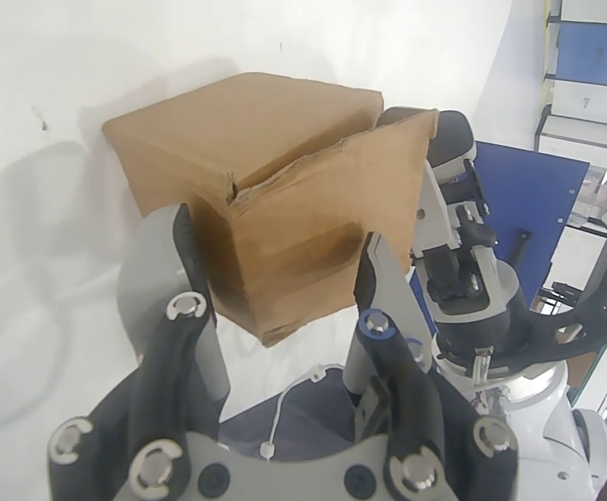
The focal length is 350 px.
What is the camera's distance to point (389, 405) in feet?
0.253

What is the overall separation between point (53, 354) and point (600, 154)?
6584 mm

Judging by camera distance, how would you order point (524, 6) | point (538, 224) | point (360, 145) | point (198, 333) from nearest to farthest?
1. point (198, 333)
2. point (360, 145)
3. point (538, 224)
4. point (524, 6)

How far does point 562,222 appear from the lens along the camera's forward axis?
55.9 cm

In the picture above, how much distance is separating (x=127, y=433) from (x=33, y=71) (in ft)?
0.409

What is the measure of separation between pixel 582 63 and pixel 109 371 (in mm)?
5919

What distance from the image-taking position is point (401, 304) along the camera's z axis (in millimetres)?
104

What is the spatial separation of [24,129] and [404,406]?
0.491ft

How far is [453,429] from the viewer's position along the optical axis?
7.7 cm

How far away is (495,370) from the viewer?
0.208 meters

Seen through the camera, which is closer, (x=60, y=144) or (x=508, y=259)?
(x=60, y=144)

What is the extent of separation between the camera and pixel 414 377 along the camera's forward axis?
0.080 meters

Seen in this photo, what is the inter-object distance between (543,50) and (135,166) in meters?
5.612

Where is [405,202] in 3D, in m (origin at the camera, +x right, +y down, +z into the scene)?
(0.041, -0.020, 0.141)

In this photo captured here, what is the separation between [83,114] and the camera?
0.424 ft

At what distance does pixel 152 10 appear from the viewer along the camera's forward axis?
136mm

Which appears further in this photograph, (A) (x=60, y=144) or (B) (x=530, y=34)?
(B) (x=530, y=34)

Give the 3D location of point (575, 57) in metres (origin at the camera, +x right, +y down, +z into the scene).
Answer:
(3.401, -2.405, 4.149)

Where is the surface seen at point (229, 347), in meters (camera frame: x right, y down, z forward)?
(-0.055, 0.073, 0.258)

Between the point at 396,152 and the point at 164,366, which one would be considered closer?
the point at 164,366

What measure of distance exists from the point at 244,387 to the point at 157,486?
255mm

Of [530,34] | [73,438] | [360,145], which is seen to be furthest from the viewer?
[530,34]

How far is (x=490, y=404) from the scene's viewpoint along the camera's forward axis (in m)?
0.204
